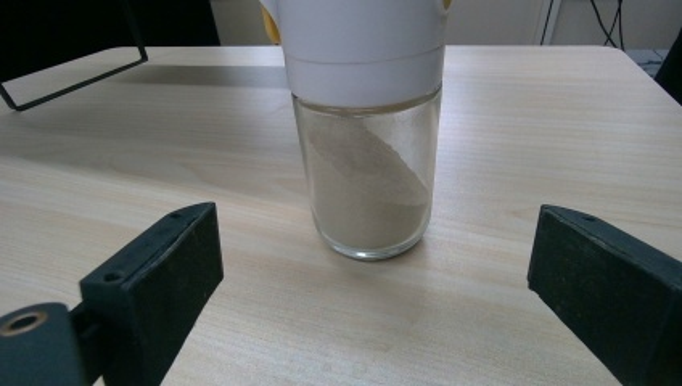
Input: Locate a jar with one point.
Output: x=367, y=137
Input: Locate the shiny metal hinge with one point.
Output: not in this picture
Input: Can you tell how far the surface at x=335, y=298 is from the camera? Use mm. Just the number.
Output: 171
Input: Please compute the straight-line distance between the surface at x=489, y=361 and the surface at x=649, y=16. Use mm. Just the number.
Output: 1410
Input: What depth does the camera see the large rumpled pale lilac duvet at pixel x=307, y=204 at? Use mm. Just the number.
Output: not in view
